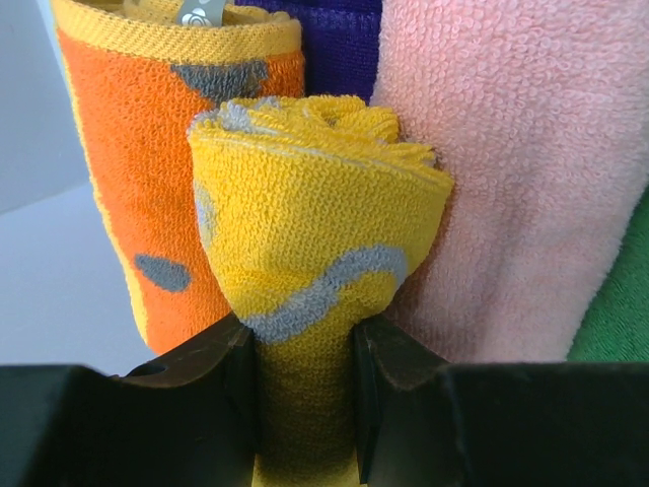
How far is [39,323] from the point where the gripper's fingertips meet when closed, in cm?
21.9

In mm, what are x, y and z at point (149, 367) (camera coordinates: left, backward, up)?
(33, -74, -22)

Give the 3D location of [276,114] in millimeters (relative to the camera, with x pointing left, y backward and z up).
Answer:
(12, -91, 31)

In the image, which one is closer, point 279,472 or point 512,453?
point 512,453

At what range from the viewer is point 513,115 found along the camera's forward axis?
93mm

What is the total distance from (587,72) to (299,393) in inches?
3.95

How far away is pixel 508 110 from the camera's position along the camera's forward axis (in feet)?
0.306

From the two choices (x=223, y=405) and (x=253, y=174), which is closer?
(x=223, y=405)

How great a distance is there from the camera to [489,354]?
0.453ft

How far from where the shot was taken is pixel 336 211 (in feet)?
0.290

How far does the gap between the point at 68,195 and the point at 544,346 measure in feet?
1.380

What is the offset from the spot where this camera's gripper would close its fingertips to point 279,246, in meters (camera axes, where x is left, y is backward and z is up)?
(0.005, 0.059, 0.017)

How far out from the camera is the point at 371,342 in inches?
3.55

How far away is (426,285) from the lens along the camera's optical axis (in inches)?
5.02

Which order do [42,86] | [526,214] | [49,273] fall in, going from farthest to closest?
[42,86], [49,273], [526,214]

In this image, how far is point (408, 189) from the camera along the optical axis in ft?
0.304

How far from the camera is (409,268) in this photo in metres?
0.106

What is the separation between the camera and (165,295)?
143 millimetres

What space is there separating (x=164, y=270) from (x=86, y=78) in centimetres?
6.2

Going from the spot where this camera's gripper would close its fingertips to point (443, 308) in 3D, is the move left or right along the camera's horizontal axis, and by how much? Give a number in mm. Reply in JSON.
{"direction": "right", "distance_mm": 44}

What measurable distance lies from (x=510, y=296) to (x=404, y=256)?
4.7 cm

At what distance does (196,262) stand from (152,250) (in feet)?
0.050

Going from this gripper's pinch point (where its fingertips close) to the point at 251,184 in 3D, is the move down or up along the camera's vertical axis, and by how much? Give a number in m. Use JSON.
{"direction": "up", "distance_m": 0.031}

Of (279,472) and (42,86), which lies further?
(42,86)

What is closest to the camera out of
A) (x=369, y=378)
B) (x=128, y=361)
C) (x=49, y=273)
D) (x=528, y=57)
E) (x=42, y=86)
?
(x=369, y=378)

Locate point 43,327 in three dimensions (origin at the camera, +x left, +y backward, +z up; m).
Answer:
(0.187, -0.259, -0.051)

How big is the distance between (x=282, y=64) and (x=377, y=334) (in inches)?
3.02
